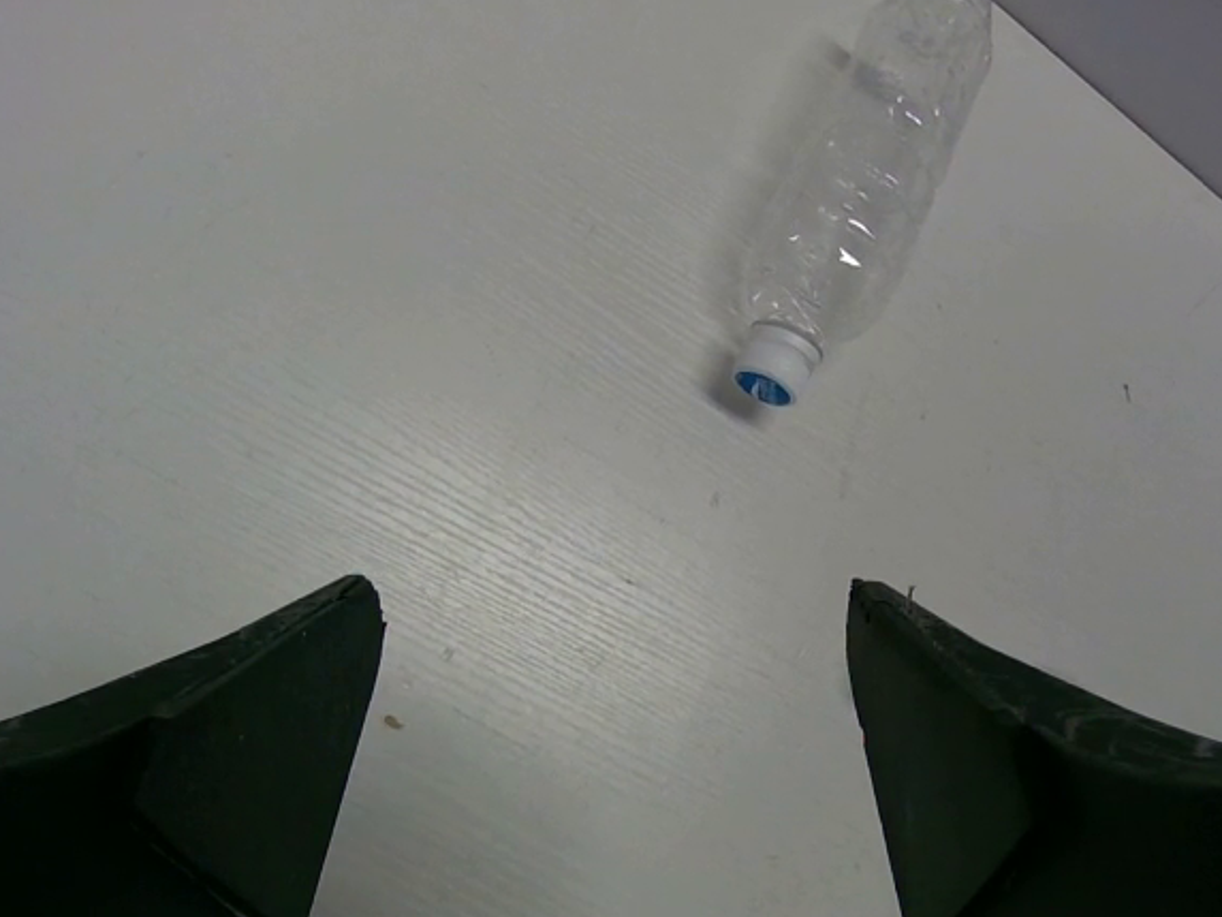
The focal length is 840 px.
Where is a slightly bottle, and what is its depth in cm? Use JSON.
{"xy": [834, 240], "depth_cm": 36.7}
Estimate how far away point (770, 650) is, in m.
0.347
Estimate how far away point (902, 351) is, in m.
0.402
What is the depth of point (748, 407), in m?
0.367
